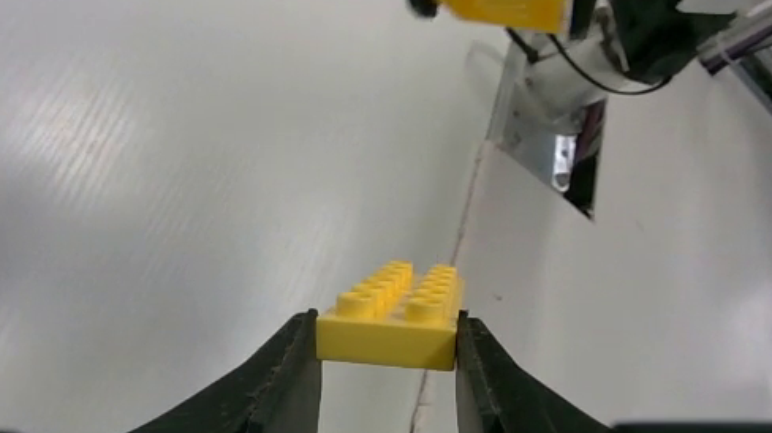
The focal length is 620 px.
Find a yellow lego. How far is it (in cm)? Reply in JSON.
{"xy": [396, 318], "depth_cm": 14.1}
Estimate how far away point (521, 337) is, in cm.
44.6
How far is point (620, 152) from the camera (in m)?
0.601
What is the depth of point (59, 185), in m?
0.290
